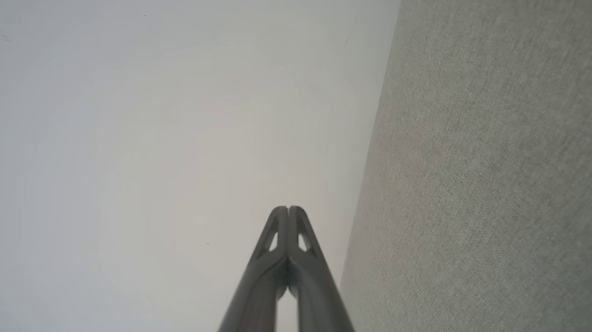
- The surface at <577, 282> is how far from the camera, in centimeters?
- 11.9 centimeters
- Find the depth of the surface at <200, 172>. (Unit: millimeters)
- 533 millimeters
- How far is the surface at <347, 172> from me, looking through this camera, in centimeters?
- 57.1 centimeters
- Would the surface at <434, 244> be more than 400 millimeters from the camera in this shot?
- No
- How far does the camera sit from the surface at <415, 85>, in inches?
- 10.0 inches
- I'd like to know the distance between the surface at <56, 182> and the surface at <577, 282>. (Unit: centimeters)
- 68.3 centimeters
